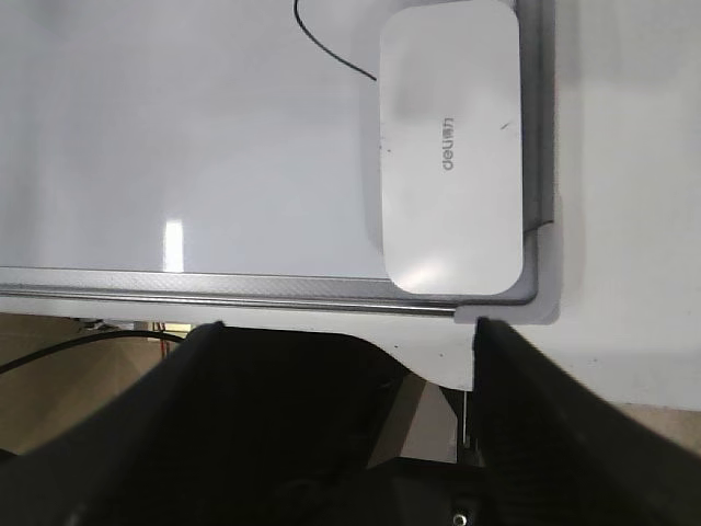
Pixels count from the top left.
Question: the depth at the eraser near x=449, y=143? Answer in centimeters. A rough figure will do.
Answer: About 24cm.

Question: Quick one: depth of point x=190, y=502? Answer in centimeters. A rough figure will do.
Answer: About 10cm.

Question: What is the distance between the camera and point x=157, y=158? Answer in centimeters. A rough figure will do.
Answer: About 31cm.

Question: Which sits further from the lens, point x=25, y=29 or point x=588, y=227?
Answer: Point x=25, y=29.

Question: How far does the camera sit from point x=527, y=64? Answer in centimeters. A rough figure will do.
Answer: About 26cm.

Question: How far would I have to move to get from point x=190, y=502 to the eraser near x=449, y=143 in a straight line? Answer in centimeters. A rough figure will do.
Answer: About 18cm.

